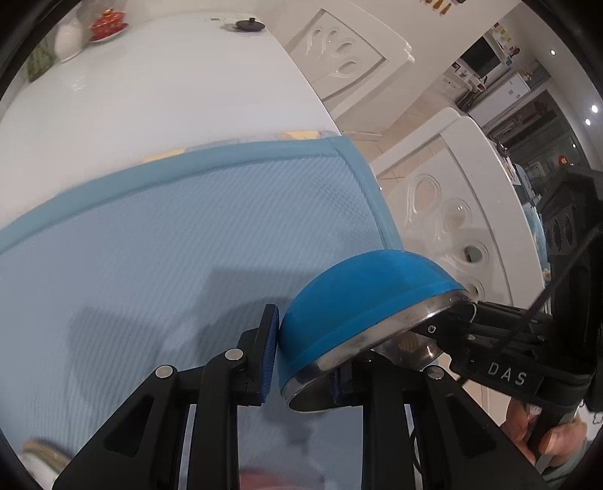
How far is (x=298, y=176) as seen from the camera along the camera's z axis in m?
0.251

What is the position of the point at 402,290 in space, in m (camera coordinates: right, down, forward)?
(0.037, 0.014, 0.076)

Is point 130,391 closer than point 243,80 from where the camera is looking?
Yes

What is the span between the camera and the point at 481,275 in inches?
10.28

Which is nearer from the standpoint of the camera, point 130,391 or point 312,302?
point 312,302

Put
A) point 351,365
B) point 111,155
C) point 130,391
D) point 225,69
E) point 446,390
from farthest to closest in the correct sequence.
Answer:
point 225,69
point 111,155
point 130,391
point 351,365
point 446,390

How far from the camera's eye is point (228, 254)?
0.669 feet

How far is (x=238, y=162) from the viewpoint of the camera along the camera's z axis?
0.748 feet

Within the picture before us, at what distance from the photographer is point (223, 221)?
0.687 feet

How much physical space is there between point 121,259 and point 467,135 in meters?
0.424

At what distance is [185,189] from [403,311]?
21.3 cm

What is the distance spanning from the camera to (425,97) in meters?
2.355

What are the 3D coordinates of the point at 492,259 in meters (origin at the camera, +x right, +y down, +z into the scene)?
(0.272, 0.011, 0.240)

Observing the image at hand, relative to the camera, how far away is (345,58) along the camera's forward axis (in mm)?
355

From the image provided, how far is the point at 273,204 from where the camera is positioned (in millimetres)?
233

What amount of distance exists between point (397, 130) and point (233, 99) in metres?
1.835

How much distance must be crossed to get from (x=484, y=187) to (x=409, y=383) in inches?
11.53

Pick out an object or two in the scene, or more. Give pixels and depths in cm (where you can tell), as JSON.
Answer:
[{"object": "small black lid", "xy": [248, 25]}, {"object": "light blue mat", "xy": [169, 245], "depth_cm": 18.5}, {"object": "blue bowl", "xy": [358, 301], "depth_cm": 8.0}, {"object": "white table", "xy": [150, 94], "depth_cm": 22.6}]
